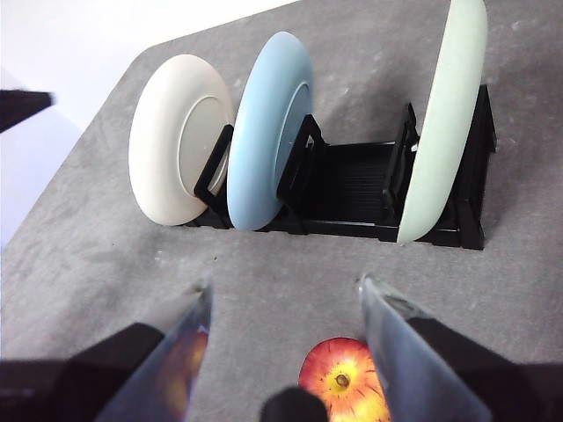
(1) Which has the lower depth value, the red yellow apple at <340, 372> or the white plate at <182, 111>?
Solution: The red yellow apple
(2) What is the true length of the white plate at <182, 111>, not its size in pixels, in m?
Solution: About 0.194 m
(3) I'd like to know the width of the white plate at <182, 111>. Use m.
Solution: About 0.099 m
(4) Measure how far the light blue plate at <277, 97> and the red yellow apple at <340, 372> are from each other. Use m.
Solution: About 0.219 m
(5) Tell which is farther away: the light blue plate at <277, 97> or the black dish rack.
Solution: The black dish rack
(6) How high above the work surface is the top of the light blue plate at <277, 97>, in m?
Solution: About 0.186 m
